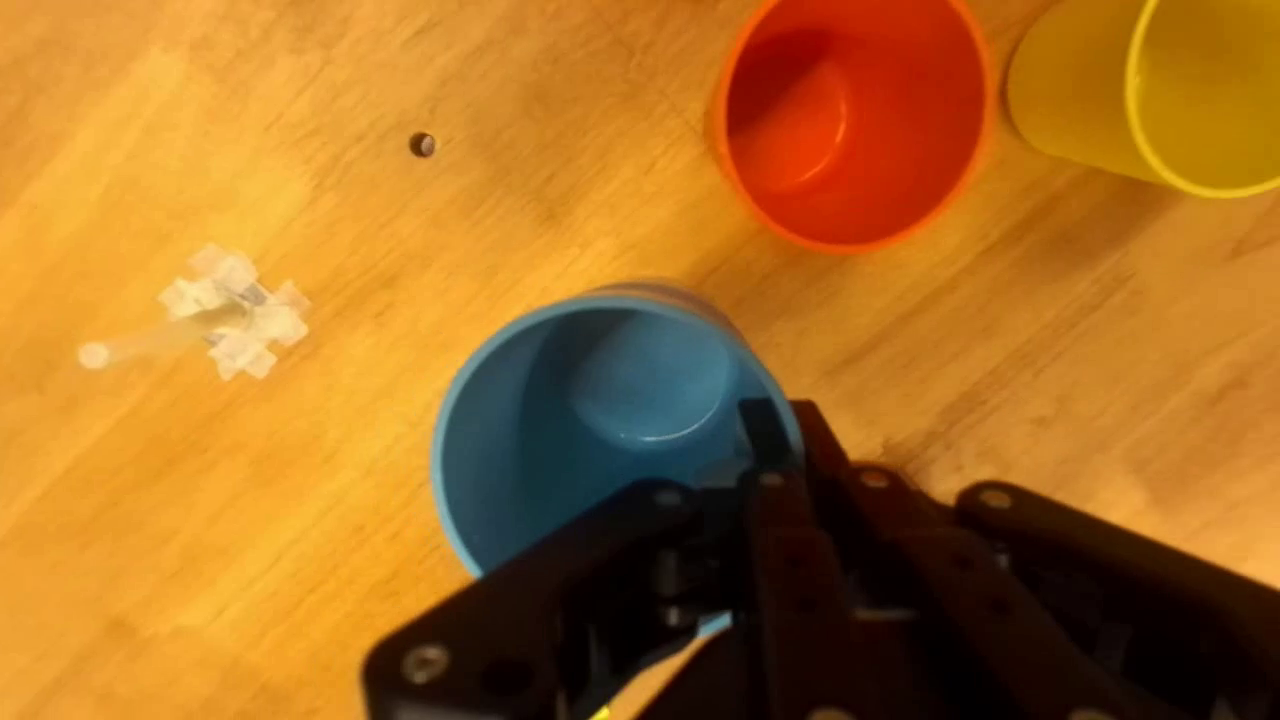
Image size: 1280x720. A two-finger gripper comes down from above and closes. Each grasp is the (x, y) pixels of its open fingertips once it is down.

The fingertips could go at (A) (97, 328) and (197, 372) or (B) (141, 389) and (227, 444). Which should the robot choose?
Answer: A

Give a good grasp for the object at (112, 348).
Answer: [[97, 322], [191, 374]]

